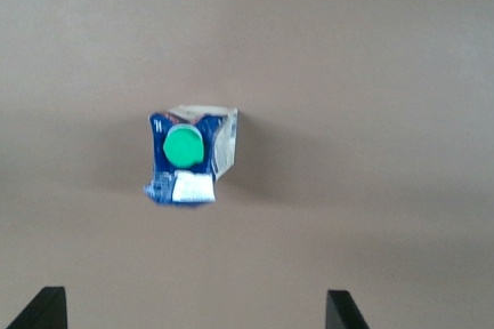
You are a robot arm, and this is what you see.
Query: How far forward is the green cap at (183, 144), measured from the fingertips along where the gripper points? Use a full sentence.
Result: Along the tool axis, the green cap at (183, 144) sits beyond the tool tip by 21 cm.
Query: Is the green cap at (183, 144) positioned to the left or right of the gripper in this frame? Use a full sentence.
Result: Horizontally, the green cap at (183, 144) is offset from the gripper to the left.
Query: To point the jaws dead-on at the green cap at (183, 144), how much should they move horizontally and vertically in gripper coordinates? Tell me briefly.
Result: Move 3 cm left and 3 cm up.
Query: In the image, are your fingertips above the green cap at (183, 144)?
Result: No.
